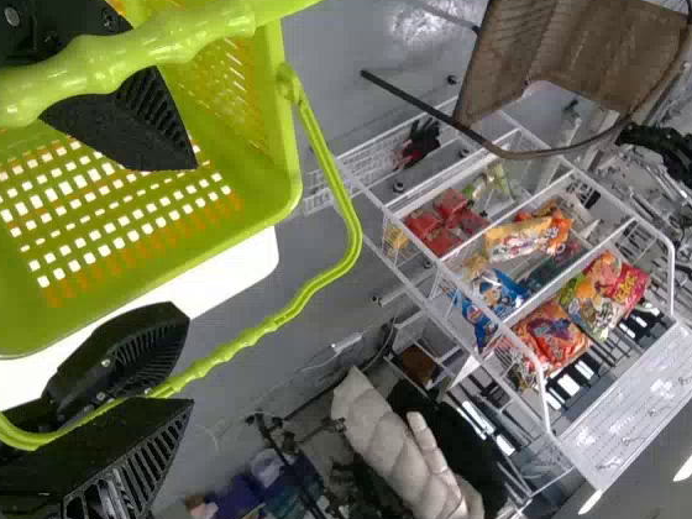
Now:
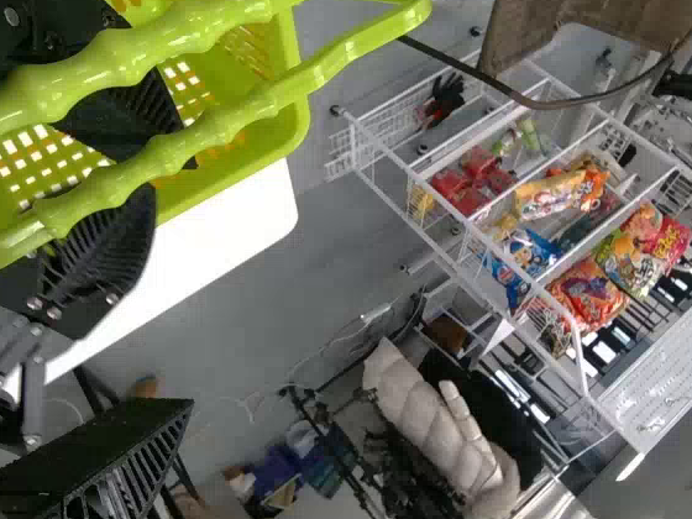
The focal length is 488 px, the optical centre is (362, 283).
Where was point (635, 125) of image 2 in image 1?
[600, 170]
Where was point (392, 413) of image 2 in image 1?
[359, 443]
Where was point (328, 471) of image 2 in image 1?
[292, 501]
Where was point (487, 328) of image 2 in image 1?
[455, 360]
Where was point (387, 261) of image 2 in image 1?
[360, 292]
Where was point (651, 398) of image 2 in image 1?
[610, 437]
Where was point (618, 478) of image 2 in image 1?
[580, 512]
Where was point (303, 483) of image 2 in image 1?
[266, 514]
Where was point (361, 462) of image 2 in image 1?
[326, 493]
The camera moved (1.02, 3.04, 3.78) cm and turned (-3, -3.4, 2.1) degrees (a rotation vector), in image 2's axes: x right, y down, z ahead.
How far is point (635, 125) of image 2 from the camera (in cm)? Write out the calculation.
Same point in image 1: (600, 170)
Lens distortion: small
With the camera's turn undone = (600, 170) rotated by (3, 3.4, -2.1) degrees = (636, 129)
Shift in y = 129 - 125 = 4 px, too small to triangulate
Depth by eye ≈ 376.8 cm
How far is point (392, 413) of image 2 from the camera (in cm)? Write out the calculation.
Same point in image 1: (359, 443)
Lens distortion: small
With the camera's turn undone = (359, 443) rotated by (3, 3.4, -2.1) degrees = (393, 415)
Shift in y = 415 - 413 = 2 px, too small to triangulate
Depth by eye ≈ 319.7 cm
